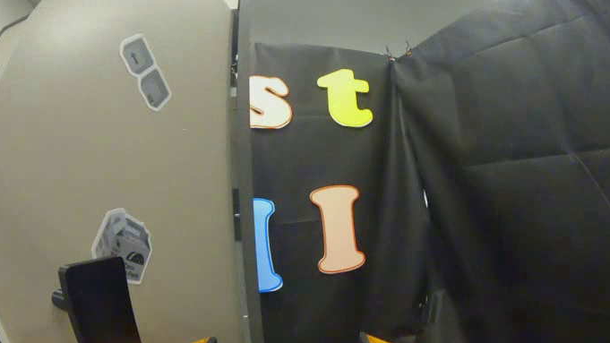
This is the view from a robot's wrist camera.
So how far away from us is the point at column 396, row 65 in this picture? about 1220 mm
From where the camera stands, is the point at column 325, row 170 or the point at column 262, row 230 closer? the point at column 262, row 230
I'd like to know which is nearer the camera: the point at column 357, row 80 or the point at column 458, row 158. the point at column 458, row 158
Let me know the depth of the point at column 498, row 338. about 535 mm
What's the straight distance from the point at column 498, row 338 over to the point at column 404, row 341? about 370 mm
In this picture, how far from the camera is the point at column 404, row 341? about 797 mm
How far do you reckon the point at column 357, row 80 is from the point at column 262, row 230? about 819 mm
